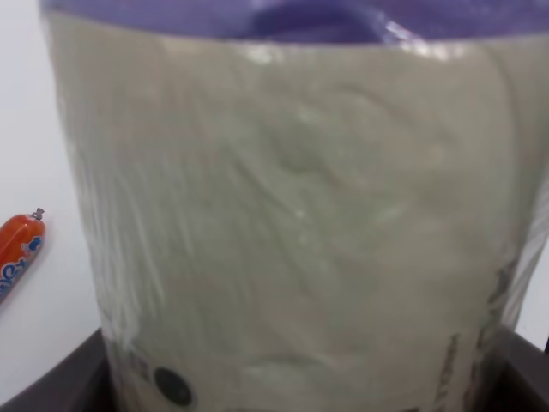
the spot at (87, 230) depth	37 centimetres
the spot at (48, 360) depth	35 centimetres
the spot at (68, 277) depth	36 centimetres
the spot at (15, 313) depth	36 centimetres
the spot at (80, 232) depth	37 centimetres
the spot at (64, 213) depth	37 centimetres
